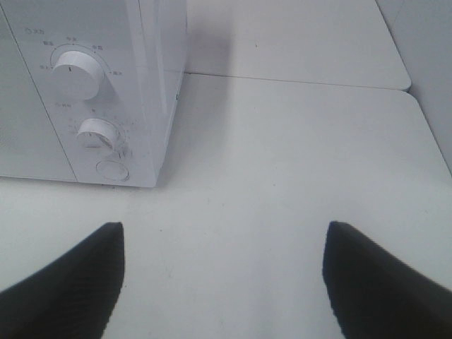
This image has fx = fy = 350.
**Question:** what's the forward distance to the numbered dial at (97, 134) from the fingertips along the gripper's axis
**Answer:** 21.7cm along the approach axis.

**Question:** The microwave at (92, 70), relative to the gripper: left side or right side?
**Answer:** The microwave at (92, 70)? left.

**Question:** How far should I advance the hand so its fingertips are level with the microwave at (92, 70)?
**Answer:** 18.7cm in the pointing direction.

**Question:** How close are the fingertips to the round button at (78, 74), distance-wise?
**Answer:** Something like 21.8cm.

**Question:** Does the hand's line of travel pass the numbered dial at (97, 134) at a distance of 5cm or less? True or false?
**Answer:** false

